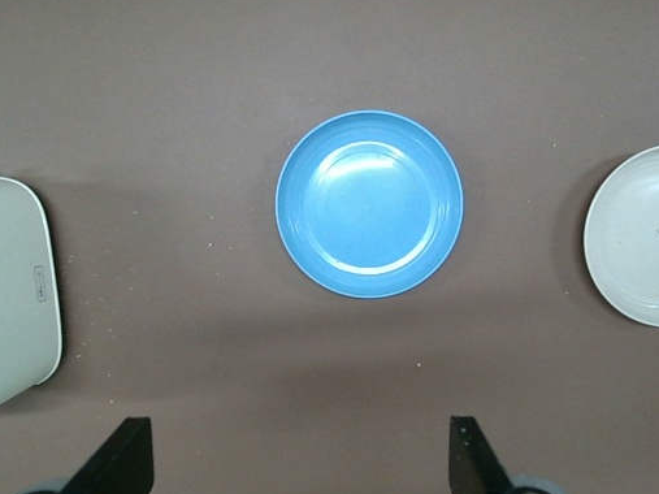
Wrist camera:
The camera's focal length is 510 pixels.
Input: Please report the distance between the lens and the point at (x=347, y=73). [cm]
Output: 54 centimetres.
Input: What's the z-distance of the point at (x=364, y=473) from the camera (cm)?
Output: 58 centimetres.
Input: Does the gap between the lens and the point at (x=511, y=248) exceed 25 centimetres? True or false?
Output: True.
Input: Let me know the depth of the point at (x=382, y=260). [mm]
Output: 550 millimetres.
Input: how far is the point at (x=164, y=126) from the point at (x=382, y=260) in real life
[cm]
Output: 28 centimetres.
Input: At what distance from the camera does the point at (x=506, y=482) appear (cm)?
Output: 12 centimetres.
